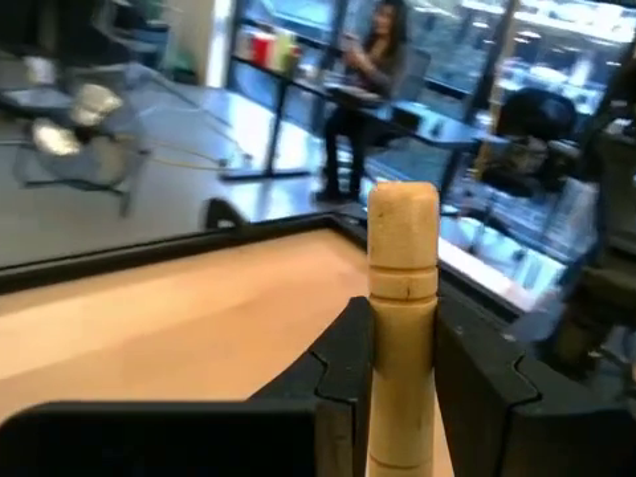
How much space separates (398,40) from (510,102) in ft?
2.800

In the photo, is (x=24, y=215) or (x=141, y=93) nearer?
(x=24, y=215)

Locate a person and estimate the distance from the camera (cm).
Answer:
(376, 60), 286.4 cm

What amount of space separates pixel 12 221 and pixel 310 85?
5.035ft

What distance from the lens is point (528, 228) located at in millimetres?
2821

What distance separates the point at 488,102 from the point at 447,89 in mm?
362

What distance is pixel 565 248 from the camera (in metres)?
2.681

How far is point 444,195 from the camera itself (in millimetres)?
2171

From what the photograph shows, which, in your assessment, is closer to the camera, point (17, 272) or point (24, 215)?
point (17, 272)

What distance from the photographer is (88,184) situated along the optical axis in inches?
93.62

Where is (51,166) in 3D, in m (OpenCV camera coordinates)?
(-1.377, -0.374, 2.365)

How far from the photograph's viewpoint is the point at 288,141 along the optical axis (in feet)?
13.351

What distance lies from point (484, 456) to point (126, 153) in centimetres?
253.7

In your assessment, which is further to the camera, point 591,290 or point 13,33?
point 13,33

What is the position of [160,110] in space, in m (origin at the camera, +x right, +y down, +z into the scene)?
(-1.385, -1.140, 3.981)

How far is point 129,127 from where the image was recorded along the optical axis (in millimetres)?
2390

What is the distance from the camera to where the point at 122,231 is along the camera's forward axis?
2172 mm

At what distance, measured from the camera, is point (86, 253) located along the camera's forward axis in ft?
1.482
